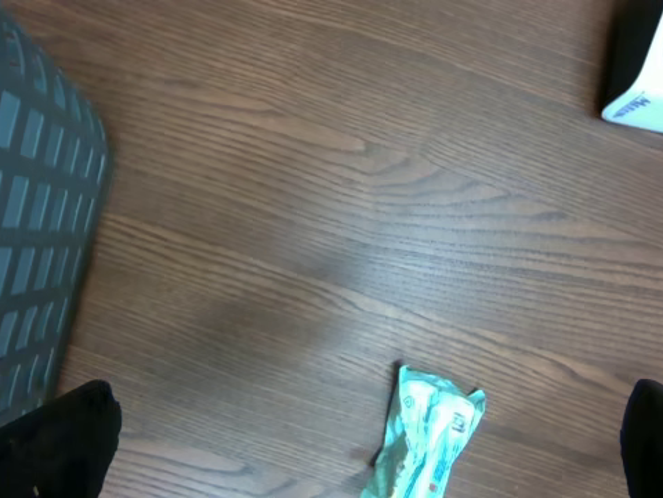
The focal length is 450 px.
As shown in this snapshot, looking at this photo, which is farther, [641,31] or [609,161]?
[609,161]

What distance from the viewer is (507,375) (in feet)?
1.25

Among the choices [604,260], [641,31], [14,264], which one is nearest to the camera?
[14,264]

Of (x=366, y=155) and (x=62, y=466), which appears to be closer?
(x=62, y=466)

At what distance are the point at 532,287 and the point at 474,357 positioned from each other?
79mm

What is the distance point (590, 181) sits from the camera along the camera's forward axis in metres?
0.39

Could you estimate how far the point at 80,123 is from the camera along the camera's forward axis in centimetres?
28.1

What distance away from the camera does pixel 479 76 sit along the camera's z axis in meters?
0.39

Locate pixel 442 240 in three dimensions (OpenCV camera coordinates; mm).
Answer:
(95, -8, 379)

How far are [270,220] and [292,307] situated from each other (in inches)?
2.92

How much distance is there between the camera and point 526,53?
1.272 ft

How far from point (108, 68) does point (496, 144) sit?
1.084 feet

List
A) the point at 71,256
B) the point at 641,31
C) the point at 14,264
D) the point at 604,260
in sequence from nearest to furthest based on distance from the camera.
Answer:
the point at 14,264
the point at 71,256
the point at 641,31
the point at 604,260

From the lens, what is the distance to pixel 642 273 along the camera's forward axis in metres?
0.39

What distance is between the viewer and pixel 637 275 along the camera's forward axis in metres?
0.39

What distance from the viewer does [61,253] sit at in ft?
0.95

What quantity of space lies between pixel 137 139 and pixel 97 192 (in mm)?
63

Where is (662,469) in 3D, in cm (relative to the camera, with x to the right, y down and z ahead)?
(6.2, 4.1, 8.1)

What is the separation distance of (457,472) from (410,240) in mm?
201

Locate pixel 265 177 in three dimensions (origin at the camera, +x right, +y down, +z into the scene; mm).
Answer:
(-54, -59, 373)

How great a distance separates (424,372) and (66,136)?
308 mm

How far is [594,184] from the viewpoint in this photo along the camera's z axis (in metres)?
0.39
